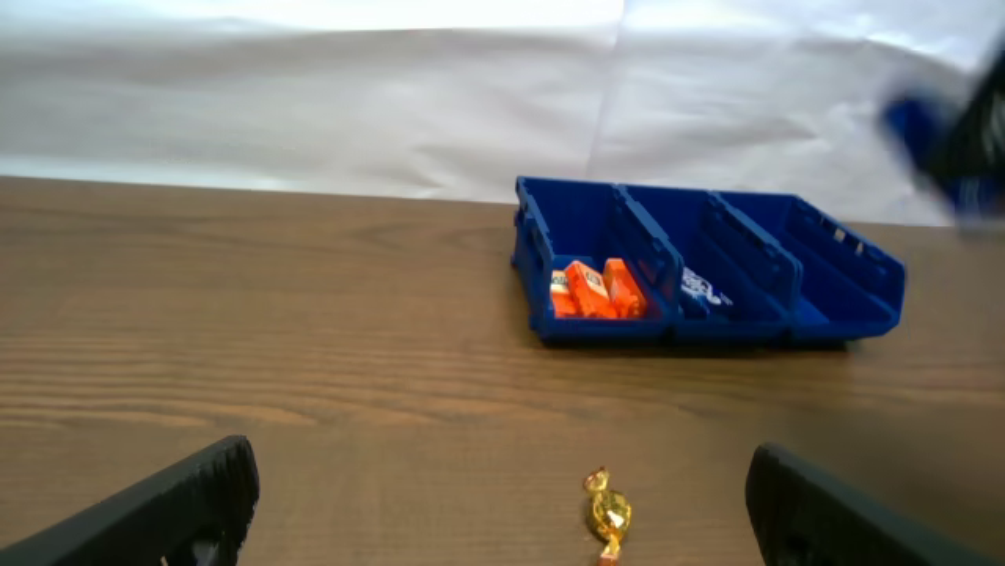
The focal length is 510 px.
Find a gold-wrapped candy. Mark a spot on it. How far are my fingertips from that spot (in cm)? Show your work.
Where the fingertips would meet: pixel (494, 472), depth ≈ 9.7 cm
Gold-wrapped candy: pixel (606, 514), depth ≈ 26.3 cm
Ahead = object depth - fingertip depth = 26.3 - 9.7 = 16.6 cm
Right of the fingertips ≈ 5.9 cm
Down from the fingertips ≈ 8.4 cm
Straight-line distance = √(ahead² + right² + down²) = √(16.6² + 5.9² + 8.4²) = 19.5 cm
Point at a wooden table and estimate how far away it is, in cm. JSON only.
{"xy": [236, 315], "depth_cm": 38.4}
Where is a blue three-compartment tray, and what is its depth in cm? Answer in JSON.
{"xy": [848, 260], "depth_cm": 43.7}
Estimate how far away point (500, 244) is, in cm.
53.3
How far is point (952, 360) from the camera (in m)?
0.447
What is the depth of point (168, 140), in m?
0.555
